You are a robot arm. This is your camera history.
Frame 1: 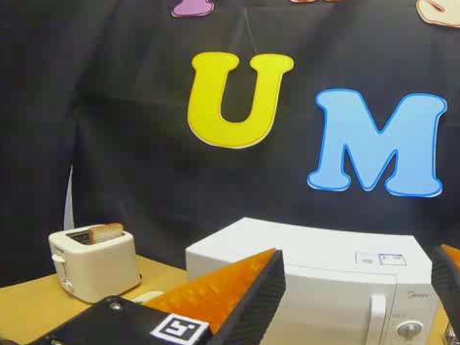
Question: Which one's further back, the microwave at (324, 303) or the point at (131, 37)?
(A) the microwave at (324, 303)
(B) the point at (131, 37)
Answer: B

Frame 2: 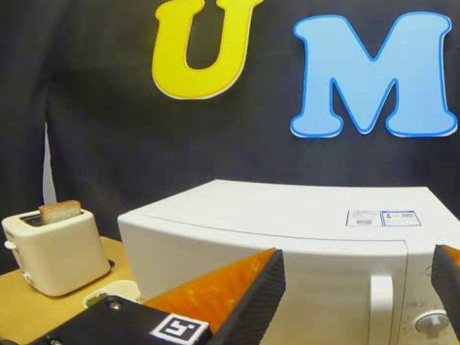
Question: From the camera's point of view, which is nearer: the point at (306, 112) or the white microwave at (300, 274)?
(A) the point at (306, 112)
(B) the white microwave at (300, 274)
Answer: B

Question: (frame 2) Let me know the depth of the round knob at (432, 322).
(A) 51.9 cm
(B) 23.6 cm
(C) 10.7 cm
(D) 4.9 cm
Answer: B

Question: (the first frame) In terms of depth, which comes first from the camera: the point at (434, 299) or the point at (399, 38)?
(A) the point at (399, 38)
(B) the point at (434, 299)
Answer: B

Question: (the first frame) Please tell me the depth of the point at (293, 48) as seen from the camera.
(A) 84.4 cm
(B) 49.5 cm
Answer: A

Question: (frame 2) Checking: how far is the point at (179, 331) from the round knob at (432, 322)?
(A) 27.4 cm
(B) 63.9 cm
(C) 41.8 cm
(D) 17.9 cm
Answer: A

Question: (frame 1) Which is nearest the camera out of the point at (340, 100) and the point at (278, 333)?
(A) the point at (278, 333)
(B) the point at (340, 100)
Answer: A

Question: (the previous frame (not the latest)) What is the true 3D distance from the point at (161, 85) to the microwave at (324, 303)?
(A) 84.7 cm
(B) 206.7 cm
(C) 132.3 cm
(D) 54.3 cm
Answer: A

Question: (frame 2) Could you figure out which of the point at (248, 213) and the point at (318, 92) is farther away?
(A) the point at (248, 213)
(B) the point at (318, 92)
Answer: B

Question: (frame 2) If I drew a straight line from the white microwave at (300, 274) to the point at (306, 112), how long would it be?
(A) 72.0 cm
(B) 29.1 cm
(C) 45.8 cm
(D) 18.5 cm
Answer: C

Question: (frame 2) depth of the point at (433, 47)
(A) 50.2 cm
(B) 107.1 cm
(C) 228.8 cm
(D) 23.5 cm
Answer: A

